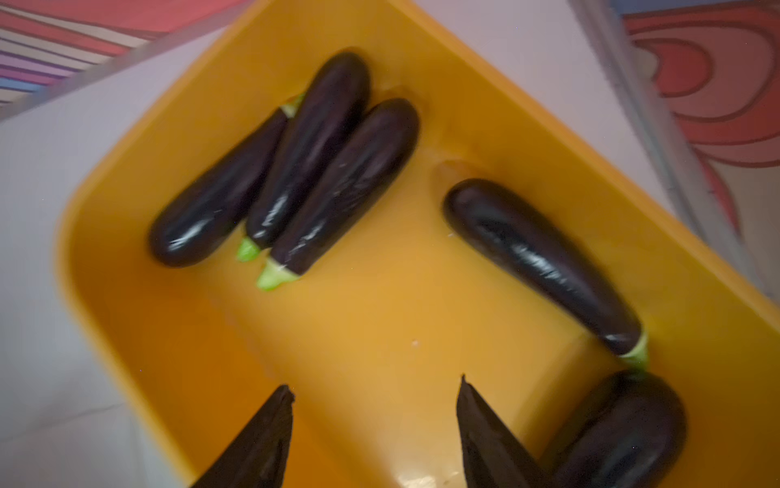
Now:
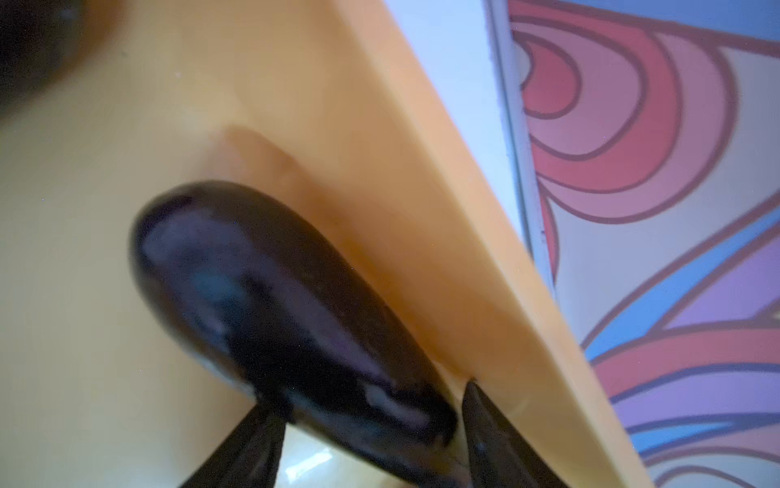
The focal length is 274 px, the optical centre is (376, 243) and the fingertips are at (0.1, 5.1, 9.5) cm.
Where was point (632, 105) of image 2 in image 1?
[770, 64]
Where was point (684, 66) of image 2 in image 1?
out of view
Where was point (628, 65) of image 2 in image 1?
[758, 37]
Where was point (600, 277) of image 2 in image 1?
out of view
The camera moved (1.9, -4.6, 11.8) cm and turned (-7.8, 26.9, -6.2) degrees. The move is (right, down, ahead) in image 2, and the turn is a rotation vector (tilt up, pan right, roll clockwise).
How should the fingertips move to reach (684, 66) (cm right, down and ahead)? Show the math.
Same point in image 1: out of view, so can't triangulate
Depth by eye ≈ 13.7 cm
Right of the camera ≈ 15.5 cm
Down from the camera ≈ -8.2 cm
From the fingertips = (right, down, depth) − fingertips = (15.5, -8.2, 13.7) − (0.1, 5.1, 9.5) = (15.4, -13.3, 4.2) cm
Is that point where the fingertips would close? no
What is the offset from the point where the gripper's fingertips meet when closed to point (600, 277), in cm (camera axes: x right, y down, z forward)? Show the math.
Same point in image 1: out of view, so can't triangulate
Depth by eye ≈ 20.1 cm
Right of the camera ≈ 16.5 cm
Down from the camera ≈ 2.3 cm
From the fingertips = (right, down, depth) − fingertips = (16.5, 2.3, 20.1) − (0.1, 5.1, 9.5) = (16.4, -2.8, 10.6) cm
Is that point where the fingertips would close? no
